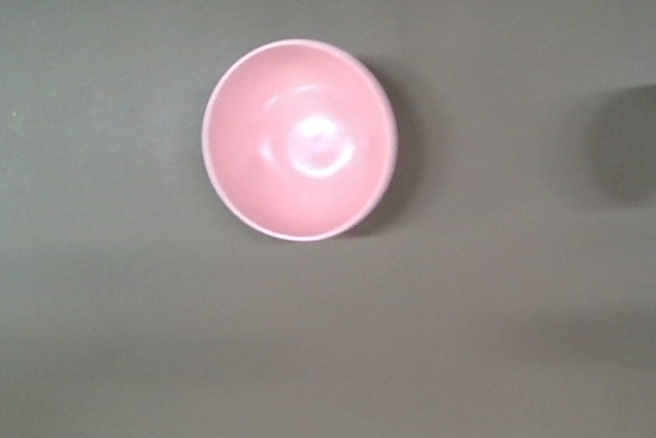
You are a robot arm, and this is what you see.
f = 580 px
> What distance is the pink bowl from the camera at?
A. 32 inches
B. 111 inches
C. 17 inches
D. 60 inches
C.
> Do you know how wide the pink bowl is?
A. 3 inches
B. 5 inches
B.
